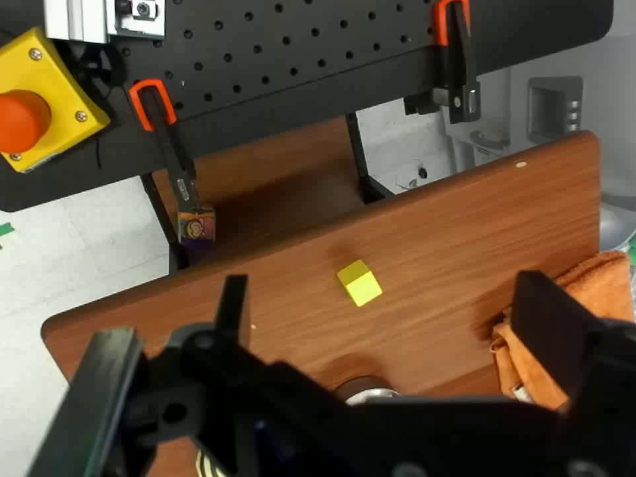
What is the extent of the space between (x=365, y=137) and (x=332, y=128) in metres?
0.143

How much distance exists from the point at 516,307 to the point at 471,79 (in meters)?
0.331

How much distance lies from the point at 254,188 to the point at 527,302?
1040 millimetres

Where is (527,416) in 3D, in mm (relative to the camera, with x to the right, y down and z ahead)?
(40, 34, 94)

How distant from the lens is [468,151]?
1276mm

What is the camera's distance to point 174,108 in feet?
1.359

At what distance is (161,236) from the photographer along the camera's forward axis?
4.003ft

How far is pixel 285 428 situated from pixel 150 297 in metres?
0.407

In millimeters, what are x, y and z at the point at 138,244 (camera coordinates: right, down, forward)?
(-454, 16, 1210)

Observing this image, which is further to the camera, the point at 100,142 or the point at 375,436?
the point at 100,142

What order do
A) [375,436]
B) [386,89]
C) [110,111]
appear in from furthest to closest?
[386,89] > [110,111] > [375,436]

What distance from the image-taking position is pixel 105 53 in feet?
1.246

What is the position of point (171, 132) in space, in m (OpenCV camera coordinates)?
(-0.126, -0.091, 0.412)

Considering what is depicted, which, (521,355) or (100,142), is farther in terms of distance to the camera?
(521,355)

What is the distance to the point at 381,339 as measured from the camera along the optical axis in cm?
55.5

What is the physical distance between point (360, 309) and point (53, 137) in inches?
13.22

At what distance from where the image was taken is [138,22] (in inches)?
14.59

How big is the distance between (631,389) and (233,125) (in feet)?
1.256

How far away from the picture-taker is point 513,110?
38.42 inches

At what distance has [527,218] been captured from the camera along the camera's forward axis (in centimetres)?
53.7

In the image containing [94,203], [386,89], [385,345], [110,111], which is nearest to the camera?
[110,111]

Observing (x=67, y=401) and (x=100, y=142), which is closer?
(x=67, y=401)

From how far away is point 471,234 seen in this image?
1.726 feet
